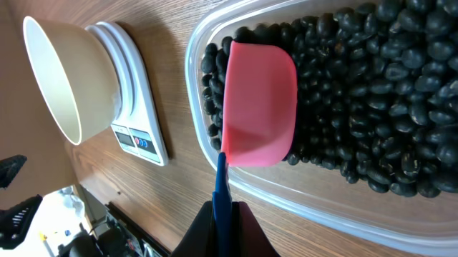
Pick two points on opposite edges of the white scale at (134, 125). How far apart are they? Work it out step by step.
True size ~ 21.5 cm
Edge pixels: (108, 22), (144, 158)
Size in the image = sqrt((144 - 108)**2 + (158 - 22)**2) = 141 px
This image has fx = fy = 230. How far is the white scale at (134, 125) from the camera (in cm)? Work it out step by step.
Distance = focal length * true size / size in the image = 230 * 21.5 / 141 = 35.1 cm
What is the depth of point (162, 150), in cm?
34.9
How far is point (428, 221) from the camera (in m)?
0.156
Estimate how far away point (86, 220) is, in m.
1.999
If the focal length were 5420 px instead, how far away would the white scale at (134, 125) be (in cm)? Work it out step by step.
Distance = focal length * true size / size in the image = 5420 * 21.5 / 141 = 826.5 cm
